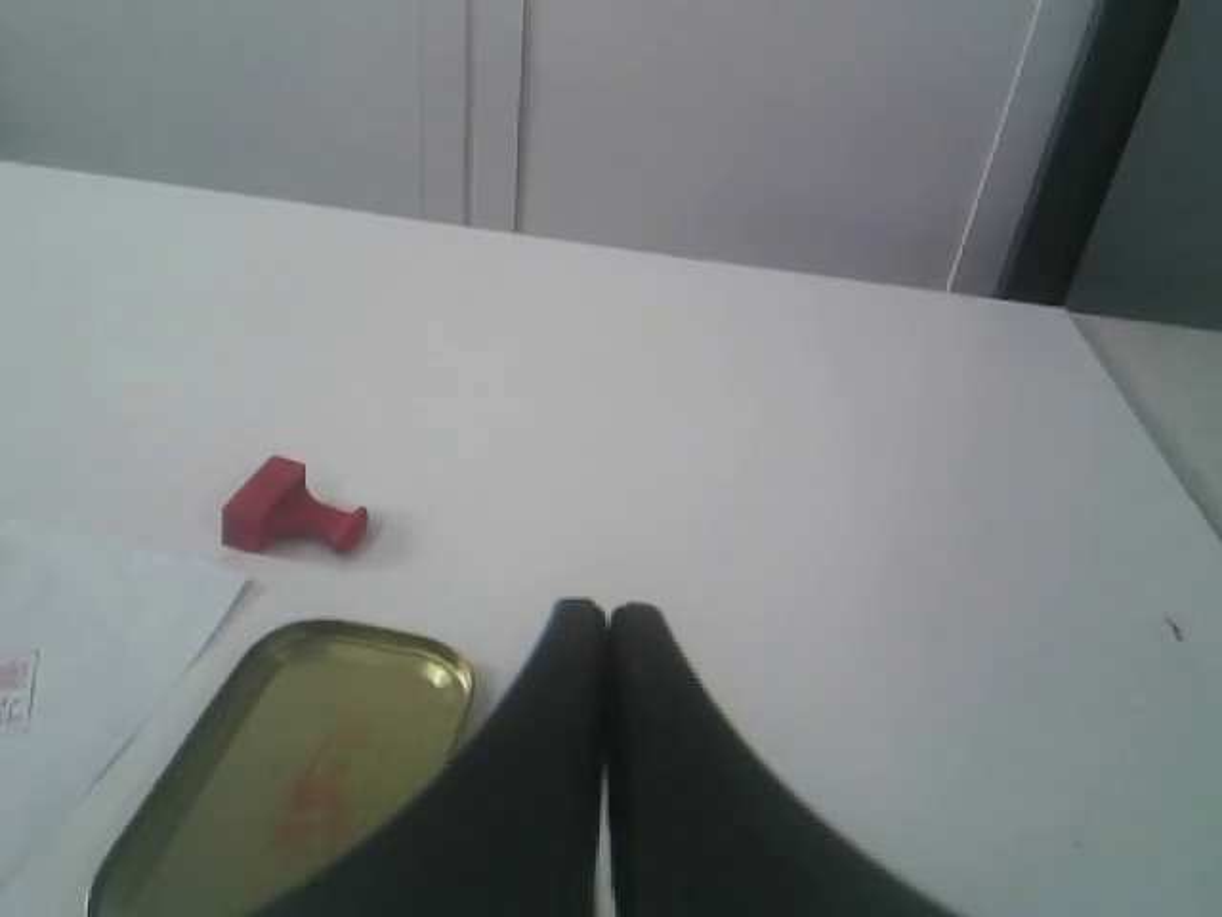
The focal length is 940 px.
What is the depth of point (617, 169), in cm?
87.4
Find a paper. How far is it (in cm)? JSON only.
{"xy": [88, 640], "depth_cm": 36.7}
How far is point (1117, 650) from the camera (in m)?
0.40
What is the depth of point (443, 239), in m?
0.72
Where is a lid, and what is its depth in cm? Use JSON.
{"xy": [287, 763], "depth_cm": 32.6}
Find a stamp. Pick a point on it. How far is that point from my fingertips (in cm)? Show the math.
Where the fingertips would meet: at (621, 680), depth ≈ 12.0 cm
Stamp: at (287, 509), depth ≈ 42.1 cm
Forward = object depth - fingertip depth = 42.1 - 12.0 = 30.1 cm
Right of the fingertips ≈ -14.5 cm
Down from the fingertips ≈ 0.8 cm
Distance = √(forward² + right² + down²) = √(30.1² + (-14.5)² + 0.8²) = 33.4 cm
